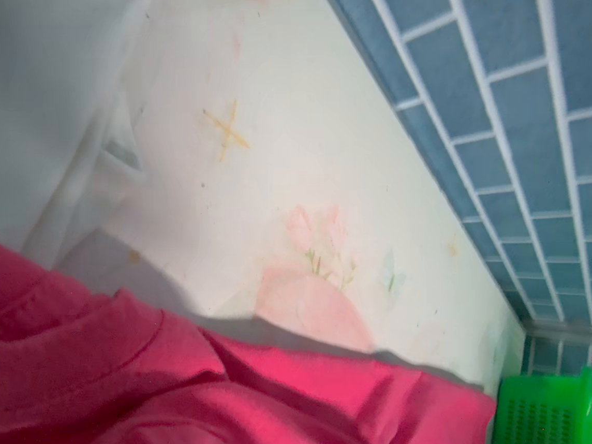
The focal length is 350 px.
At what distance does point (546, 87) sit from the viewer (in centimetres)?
32.8

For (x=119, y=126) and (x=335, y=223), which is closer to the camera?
(x=119, y=126)

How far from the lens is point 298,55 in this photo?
0.737 ft

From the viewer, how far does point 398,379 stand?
28.8 centimetres

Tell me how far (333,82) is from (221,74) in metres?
0.098

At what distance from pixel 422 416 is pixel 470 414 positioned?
143 millimetres

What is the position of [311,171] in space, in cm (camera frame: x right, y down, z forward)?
(0.8, -2.7, 22.9)

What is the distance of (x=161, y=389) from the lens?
0.100 m

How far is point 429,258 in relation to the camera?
37.5 cm

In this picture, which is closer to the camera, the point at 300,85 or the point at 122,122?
the point at 122,122

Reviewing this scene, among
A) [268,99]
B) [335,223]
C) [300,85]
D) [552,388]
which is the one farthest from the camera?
[552,388]

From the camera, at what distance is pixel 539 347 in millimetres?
787

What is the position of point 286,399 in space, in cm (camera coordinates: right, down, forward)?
(-0.5, 9.1, 18.2)

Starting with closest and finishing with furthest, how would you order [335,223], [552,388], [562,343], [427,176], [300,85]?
[300,85]
[335,223]
[427,176]
[552,388]
[562,343]

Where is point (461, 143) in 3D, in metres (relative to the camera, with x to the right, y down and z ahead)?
(0.157, -0.067, 0.397)

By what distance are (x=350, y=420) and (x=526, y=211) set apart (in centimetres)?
35.8

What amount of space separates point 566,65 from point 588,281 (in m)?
0.416

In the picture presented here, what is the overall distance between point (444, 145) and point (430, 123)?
0.114ft

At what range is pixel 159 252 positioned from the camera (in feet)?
0.458

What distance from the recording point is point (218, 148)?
0.558 feet

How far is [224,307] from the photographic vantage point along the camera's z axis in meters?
0.166

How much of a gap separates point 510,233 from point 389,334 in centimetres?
30.5
